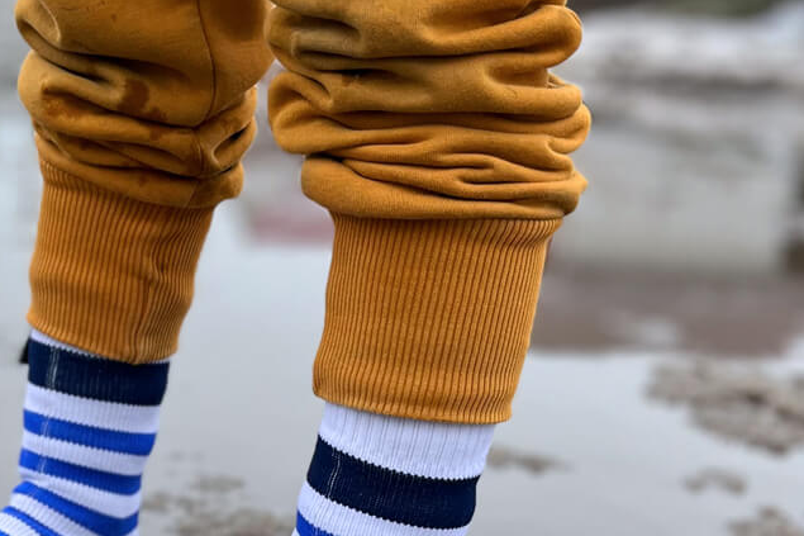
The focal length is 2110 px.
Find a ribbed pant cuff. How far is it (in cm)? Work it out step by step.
Position in the image: (429, 316)
Edge pixels: (313, 382), (556, 227)
Size in pixels = sqrt((556 - 313)**2 + (382 - 227)**2) = 288 px
Actual size ~ 11.5 cm
Depth = focal length * actual size / size in pixels = 2110 * 11.5 / 288 = 84.3 cm
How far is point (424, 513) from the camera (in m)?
0.87
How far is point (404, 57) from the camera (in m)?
0.81
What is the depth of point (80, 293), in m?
0.97
